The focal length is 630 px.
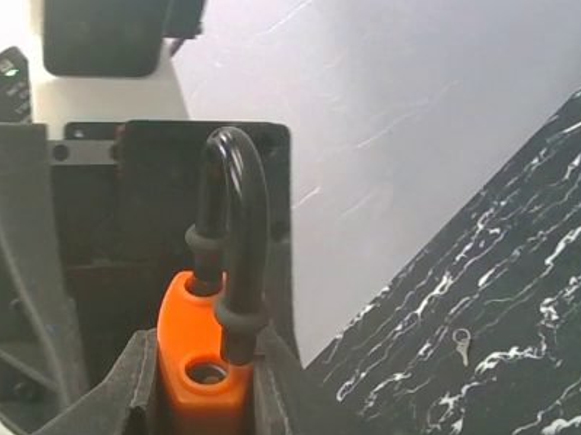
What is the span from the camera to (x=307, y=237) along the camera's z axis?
0.847m

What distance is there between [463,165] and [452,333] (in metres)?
0.314

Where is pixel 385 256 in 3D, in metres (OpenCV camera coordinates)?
(0.123, 0.053, 0.858)

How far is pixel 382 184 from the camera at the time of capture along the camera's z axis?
867mm

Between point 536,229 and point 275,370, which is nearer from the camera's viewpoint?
point 275,370

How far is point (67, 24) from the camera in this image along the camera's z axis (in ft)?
0.689

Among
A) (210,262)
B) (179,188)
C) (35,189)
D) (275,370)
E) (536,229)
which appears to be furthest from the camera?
(536,229)

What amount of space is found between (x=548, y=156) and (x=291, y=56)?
329 millimetres

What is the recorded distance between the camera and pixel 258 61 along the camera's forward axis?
800 mm

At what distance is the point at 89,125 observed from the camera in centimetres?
22.2

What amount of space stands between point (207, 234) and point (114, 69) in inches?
4.83

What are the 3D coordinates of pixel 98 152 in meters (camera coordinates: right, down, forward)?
(-0.067, -0.023, 0.216)

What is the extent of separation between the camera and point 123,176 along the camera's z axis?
0.213m

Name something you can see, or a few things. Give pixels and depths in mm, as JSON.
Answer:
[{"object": "black shackle", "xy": [238, 218], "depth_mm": 118}, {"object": "orange padlock", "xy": [198, 415], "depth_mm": 118}]

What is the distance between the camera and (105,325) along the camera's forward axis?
213mm

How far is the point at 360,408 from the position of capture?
25.82 inches

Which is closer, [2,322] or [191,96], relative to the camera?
[2,322]

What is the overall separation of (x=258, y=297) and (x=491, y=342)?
1.717ft
